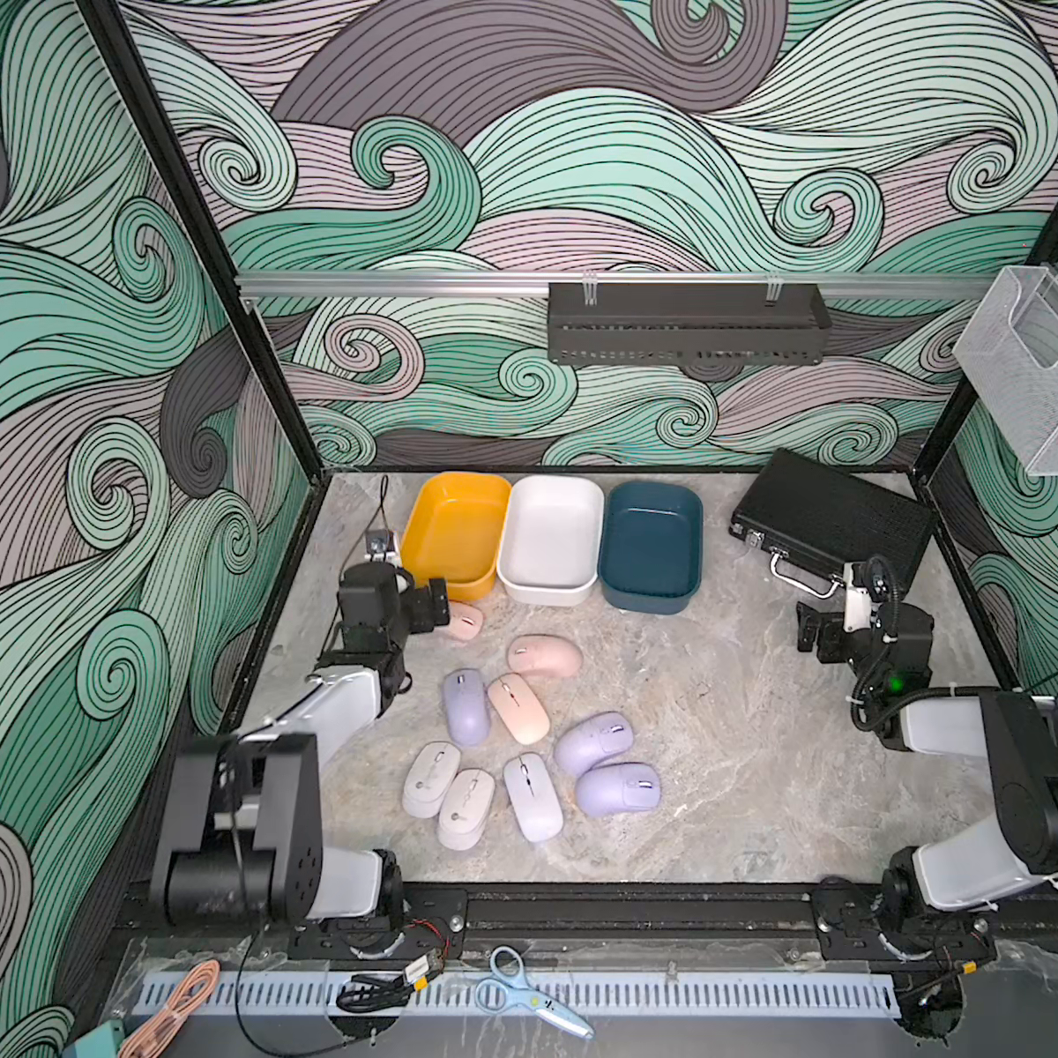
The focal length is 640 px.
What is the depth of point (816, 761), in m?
0.875
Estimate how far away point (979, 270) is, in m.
0.976
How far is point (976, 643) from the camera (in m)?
0.999
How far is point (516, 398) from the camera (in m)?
1.169
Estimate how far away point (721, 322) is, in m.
0.976
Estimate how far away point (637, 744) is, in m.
0.891
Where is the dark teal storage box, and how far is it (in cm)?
(651, 533), 112.9 cm
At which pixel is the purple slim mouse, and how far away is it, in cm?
(465, 692), 90.4 cm
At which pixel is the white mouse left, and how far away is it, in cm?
(433, 765), 84.9 cm
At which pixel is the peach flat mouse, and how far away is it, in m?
(515, 702), 0.906 m
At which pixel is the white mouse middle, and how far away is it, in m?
(469, 797), 0.826 m
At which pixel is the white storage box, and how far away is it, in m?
(549, 555), 1.107 m
